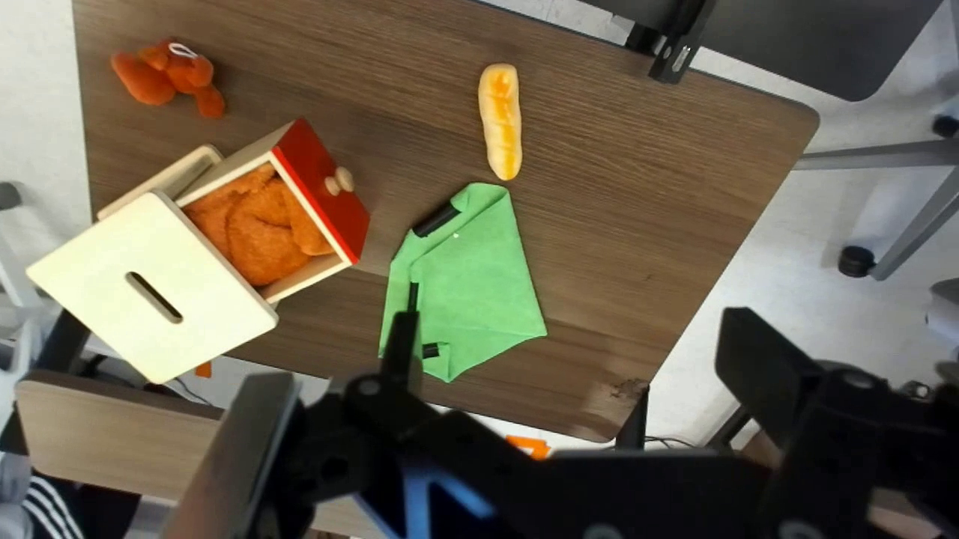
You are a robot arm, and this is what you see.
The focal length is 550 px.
(1) Estimate the camera's range to the bread. Answer in mm.
Solution: 465
(2) Estimate the camera's range to the pulled-out drawer. Answer in mm.
Solution: 455
(3) Estimate the camera's range to the table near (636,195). Answer in mm.
Solution: 522
(4) Estimate the camera's range to the toy. Answer in mm.
Solution: 465
